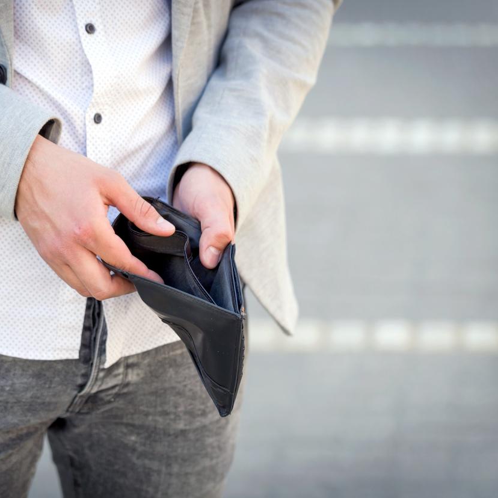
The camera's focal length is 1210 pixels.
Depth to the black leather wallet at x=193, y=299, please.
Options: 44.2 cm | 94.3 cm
94.3 cm
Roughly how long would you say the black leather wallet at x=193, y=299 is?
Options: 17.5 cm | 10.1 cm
17.5 cm
